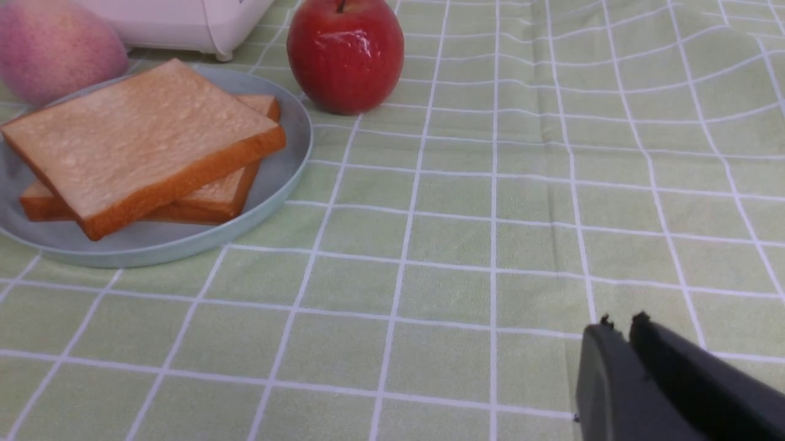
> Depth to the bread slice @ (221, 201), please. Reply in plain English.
Looks like 298 millimeters.
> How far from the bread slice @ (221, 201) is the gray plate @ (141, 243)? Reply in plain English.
roughly 48 millimeters
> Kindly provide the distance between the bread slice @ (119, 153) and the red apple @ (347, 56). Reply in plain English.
Around 147 millimeters, point to point.
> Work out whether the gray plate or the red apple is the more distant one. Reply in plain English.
Probably the red apple.
